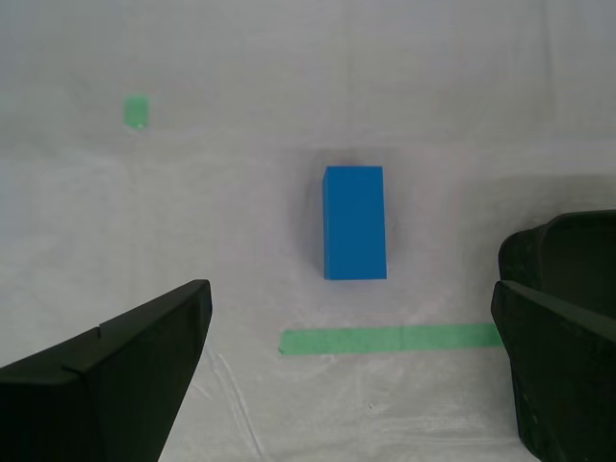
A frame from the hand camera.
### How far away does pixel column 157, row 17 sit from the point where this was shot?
Close to 304mm.

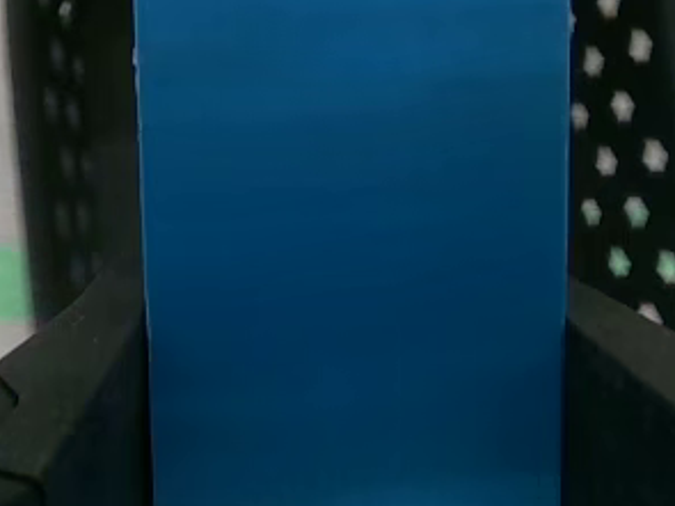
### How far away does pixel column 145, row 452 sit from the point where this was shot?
Close to 85mm.

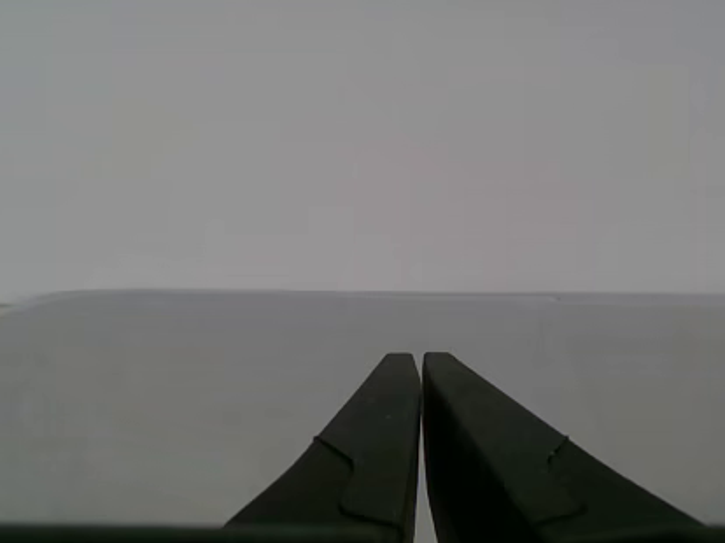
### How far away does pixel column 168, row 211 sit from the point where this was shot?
Close to 510mm.

